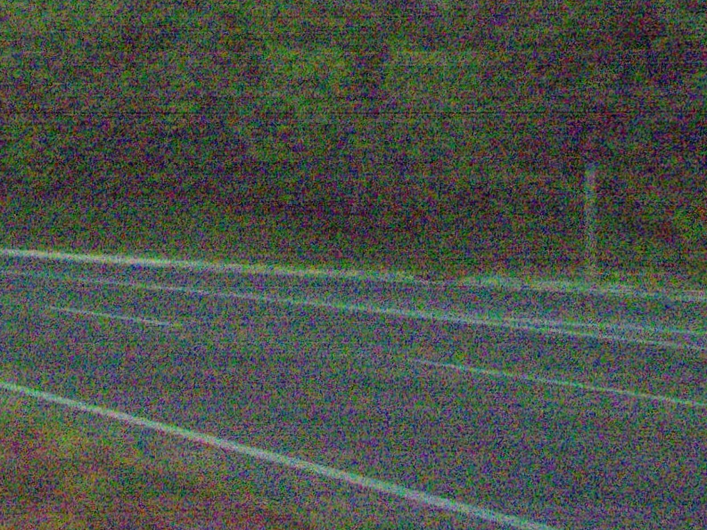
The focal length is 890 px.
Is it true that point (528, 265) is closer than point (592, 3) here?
Yes

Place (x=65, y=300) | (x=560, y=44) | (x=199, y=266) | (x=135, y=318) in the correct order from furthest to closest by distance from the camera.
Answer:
1. (x=560, y=44)
2. (x=199, y=266)
3. (x=65, y=300)
4. (x=135, y=318)

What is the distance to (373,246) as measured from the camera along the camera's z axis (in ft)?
80.9

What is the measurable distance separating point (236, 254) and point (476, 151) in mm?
7483

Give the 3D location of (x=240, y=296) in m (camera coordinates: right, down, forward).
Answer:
(-1.92, 0.50, 14.96)

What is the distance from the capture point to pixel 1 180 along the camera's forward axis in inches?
1391

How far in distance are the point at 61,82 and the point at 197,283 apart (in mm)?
19894

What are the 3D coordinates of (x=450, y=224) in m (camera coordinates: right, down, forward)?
(2.65, -1.10, 25.01)

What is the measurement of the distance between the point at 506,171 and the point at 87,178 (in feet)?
51.4

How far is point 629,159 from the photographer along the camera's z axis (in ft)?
79.6

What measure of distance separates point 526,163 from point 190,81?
1029 cm

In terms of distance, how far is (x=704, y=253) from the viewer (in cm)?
2250

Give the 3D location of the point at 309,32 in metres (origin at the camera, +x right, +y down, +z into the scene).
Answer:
(-1.47, -7.57, 29.26)

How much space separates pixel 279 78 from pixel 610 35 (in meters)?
9.38

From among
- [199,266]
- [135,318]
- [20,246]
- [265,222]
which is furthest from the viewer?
[20,246]

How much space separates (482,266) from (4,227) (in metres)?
18.9

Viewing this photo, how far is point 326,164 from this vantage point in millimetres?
25399

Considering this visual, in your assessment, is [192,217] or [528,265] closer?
[528,265]

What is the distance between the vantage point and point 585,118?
23858mm

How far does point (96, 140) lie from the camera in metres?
30.5

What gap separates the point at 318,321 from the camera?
1161 centimetres

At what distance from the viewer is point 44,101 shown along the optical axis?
32.5 m

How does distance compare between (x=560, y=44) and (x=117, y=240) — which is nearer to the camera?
(x=560, y=44)
